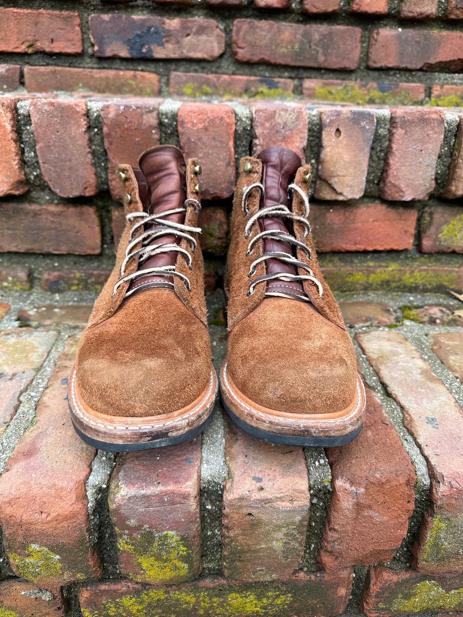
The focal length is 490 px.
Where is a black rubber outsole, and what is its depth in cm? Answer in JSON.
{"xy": [142, 444], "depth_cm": 34.8}
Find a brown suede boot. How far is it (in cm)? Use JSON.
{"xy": [150, 318], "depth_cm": 39.7}
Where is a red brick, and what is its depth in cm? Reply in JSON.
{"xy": [369, 495], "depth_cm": 35.6}
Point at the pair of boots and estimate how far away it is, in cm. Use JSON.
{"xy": [169, 318], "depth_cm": 40.1}
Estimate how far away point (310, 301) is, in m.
0.433
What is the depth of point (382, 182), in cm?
53.4
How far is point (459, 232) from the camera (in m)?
0.571
